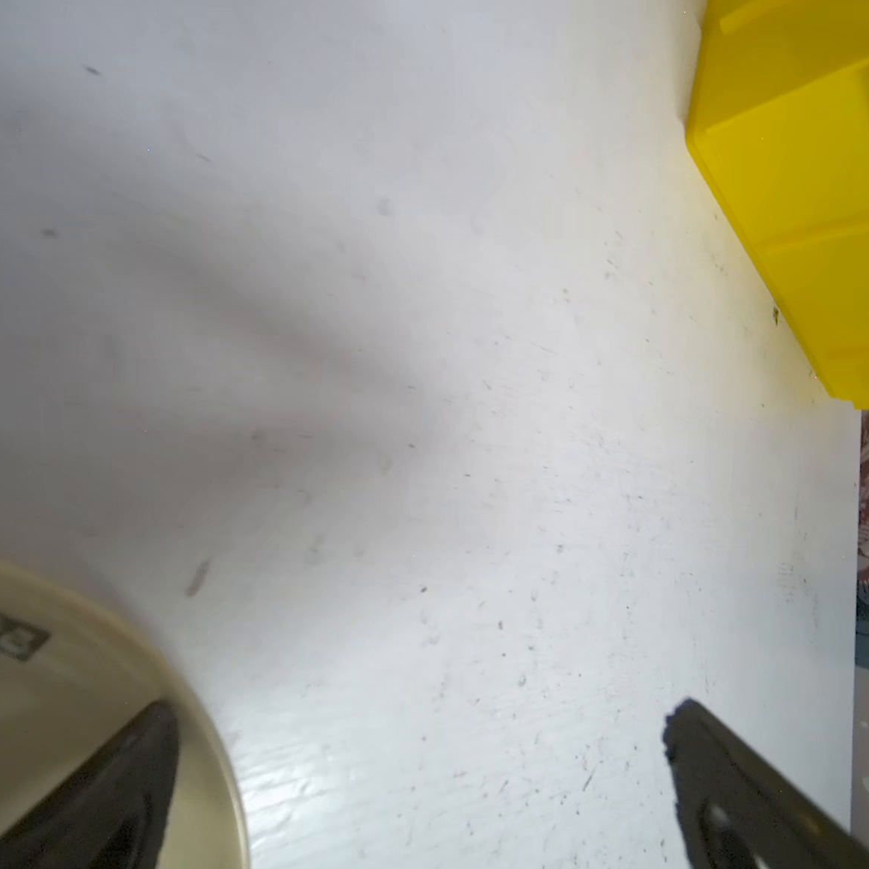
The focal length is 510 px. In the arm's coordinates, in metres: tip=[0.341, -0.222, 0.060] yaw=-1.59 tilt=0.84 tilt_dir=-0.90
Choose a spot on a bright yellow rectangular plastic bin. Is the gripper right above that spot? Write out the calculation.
Bright yellow rectangular plastic bin: pixel (819, 125)
Going straight down, the gripper lands at: (295, 654)
Gap right in the image ≈ 0.236 m
Gap up in the image ≈ 0.194 m
Image right, in the arm's axes = (cos(yaw), sin(yaw)) = (cos(-1.59), sin(-1.59)) = (-0.019, -1.000)
Image up, in the arm's axes = (-sin(yaw), cos(yaw)) = (1.000, -0.019)
Move = gap right * image right + gap up * image up = 0.236 * (-0.019, -1.000) + 0.194 * (1.000, -0.019) = (0.190, -0.240) m
Target = tip + move = (0.341, -0.222) + (0.190, -0.240) = (0.531, -0.462) m
Distance to move = sqrt(0.190^2 + (-0.240)^2) = 0.306 m
Lined up (within 0.02 m)? 0.306 >= 0.02, so no
